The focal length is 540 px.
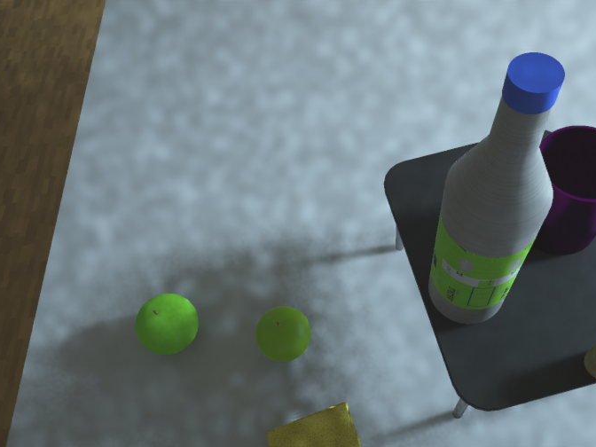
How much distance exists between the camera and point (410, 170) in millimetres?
624

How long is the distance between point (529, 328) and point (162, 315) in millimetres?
424

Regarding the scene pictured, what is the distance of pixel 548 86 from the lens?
0.280 m

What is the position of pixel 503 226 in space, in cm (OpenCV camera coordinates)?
(14.0, 0.2, 36.2)

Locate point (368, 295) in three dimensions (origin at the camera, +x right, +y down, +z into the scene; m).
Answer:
(0.095, 0.098, 0.730)

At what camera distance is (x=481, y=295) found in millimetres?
462

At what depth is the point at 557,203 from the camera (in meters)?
0.479

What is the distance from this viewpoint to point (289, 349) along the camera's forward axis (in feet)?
2.155

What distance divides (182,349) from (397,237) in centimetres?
31.6

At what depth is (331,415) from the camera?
2.070 ft

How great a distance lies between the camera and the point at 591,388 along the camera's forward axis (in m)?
0.630

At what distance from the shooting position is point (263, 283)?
2.498 ft

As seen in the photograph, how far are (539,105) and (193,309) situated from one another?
20.80 inches

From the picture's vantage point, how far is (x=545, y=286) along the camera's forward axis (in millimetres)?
533

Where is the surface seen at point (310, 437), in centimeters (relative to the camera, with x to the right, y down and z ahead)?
(1.5, 24.5, 62.2)
